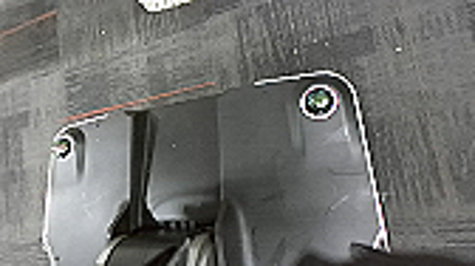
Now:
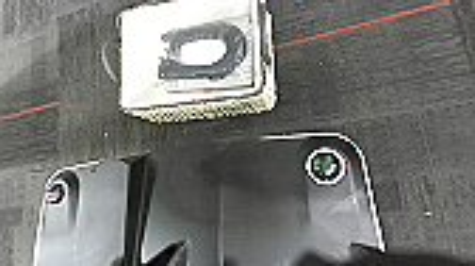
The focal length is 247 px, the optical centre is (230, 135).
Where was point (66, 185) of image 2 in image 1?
[72, 139]
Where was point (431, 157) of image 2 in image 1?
[422, 106]
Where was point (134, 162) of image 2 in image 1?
[136, 115]
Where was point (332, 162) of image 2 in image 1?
[324, 97]
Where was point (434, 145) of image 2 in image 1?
[425, 95]
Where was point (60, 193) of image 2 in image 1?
[67, 147]
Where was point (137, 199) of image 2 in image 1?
[140, 149]
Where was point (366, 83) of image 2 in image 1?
[361, 38]
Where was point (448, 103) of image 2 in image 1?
[440, 53]
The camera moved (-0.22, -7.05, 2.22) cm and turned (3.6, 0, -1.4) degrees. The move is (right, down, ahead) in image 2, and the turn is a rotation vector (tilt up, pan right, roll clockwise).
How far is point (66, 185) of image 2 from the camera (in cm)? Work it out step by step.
Same point in image 1: (72, 139)
Lens distortion: small
With the camera's turn undone = (72, 139) rotated by (-3.6, 0, 1.4) degrees = (71, 151)
Disparity in y = 151 - 185 = -34 px
Pixels from centre = 151 - 135 = 16 px
Depth = (focal length * move down - pixels from centre * move ahead) / disparity = (247 * (-7.05) - 16 * 2.22) / (-34) = (-1741.35 - 35.52) / (-34) = -1776.87 / (-34) = 52.3 cm
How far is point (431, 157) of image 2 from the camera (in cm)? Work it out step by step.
Same point in image 1: (422, 106)
Lens distortion: small
With the camera's turn undone = (422, 106) rotated by (-3.6, 0, 1.4) degrees = (422, 126)
Disparity in y = 126 - 157 = -31 px
Pixels from centre = 126 - 135 = -9 px
Depth = (focal length * move down - pixels from centre * move ahead) / disparity = (247 * (-7.05) - (-9) * 2.22) / (-31) = (-1741.35 - (-19.98)) / (-31) = -1721.37 / (-31) = 55.5 cm
